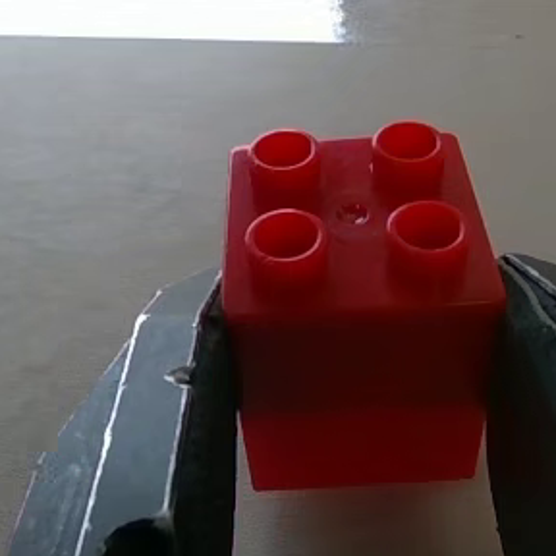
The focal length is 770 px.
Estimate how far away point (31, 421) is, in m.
0.118
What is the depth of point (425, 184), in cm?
9.1
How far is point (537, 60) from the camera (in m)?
0.186
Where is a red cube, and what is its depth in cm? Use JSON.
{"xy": [363, 282], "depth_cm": 8.2}
